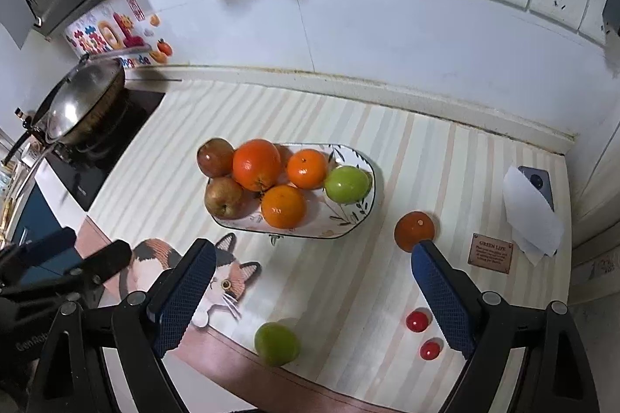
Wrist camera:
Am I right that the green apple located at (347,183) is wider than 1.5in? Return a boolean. true
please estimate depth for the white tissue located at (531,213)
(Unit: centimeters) approx. 30.3cm
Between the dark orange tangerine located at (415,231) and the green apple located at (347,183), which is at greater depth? the green apple
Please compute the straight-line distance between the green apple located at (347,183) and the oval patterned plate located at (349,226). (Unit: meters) approx. 0.059m
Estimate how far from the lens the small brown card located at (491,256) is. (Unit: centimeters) approx. 31.5cm
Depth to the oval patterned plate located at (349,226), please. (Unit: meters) approx. 0.360m
